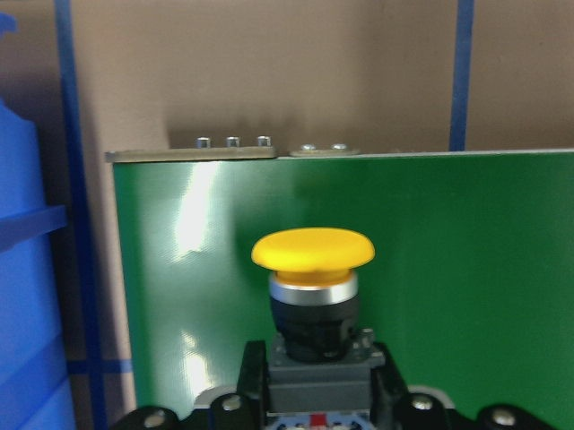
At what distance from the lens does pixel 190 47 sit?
251 mm

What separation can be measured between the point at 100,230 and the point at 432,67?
234mm

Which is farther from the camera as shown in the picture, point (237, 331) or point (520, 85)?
point (520, 85)

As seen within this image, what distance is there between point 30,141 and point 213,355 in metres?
0.168

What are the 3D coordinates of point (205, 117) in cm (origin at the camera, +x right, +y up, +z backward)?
(-5.2, 6.2, -25.9)

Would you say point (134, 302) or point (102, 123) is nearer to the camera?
point (134, 302)

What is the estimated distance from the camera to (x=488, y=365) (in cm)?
21.3

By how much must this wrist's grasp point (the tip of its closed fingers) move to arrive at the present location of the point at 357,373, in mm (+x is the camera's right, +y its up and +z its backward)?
(9, 9, 31)

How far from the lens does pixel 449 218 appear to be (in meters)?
0.200

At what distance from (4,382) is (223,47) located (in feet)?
0.729

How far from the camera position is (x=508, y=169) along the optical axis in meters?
0.197

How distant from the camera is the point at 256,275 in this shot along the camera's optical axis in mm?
204

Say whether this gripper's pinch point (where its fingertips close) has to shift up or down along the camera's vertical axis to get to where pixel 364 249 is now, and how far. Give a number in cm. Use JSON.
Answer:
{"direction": "up", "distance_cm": 4.7}

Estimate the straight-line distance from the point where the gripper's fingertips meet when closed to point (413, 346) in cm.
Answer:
7.2

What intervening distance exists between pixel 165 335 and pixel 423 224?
13.9 centimetres

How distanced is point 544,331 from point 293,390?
15.3 cm

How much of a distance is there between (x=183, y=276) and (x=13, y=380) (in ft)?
0.387

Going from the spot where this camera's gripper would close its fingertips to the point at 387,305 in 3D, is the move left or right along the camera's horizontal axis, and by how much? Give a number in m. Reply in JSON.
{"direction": "right", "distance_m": 0.036}

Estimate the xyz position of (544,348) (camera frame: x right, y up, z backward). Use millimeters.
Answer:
(131, -67, -212)

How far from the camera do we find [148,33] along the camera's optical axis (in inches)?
9.83

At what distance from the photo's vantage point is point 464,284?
0.676ft

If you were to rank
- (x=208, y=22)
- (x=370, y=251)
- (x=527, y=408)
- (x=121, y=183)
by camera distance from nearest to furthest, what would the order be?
(x=370, y=251) < (x=121, y=183) < (x=527, y=408) < (x=208, y=22)

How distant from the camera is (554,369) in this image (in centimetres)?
21.4

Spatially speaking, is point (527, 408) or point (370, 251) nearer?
point (370, 251)

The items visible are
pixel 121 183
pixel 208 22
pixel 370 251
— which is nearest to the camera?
pixel 370 251

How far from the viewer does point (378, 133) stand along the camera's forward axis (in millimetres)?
262

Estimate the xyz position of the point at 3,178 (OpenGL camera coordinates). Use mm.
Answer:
(-152, 20, -220)
